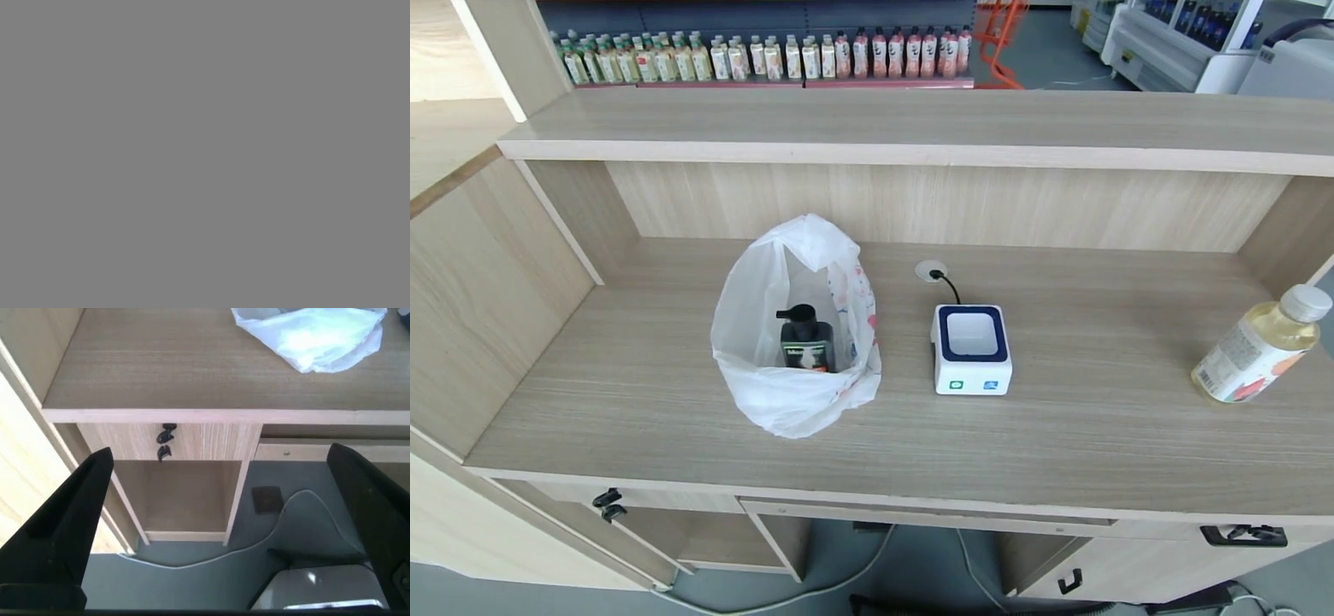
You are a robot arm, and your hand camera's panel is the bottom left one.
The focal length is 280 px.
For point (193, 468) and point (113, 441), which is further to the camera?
point (193, 468)

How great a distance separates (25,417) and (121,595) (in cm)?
73.6

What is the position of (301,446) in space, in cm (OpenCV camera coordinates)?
(17.3, -2.8, 50.8)

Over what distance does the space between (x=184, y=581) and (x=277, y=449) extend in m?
0.636

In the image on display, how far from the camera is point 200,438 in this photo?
1.573 ft

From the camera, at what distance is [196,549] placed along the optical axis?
997 mm

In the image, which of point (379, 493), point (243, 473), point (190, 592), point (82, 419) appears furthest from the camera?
point (190, 592)

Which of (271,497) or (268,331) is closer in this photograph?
(268,331)

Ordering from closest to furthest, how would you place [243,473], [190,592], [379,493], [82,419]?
[379,493], [82,419], [243,473], [190,592]

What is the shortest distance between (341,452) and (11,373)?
0.385m

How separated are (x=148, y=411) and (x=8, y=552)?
0.336m

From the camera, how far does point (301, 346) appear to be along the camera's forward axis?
415mm

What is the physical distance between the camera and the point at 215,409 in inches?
15.64

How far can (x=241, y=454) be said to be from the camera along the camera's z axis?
1.706 feet

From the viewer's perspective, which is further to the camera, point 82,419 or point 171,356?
point 171,356

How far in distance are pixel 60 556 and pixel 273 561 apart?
3.250ft

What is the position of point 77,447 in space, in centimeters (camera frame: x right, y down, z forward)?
(-23.0, -2.5, 49.2)

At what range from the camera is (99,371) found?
434 mm

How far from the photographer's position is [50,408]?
0.388m

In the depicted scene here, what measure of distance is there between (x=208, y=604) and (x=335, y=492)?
65.8 cm

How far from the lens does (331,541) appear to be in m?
1.015

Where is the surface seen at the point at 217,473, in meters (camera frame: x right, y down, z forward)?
(0.047, 0.045, 1.044)

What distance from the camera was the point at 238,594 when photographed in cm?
91.9
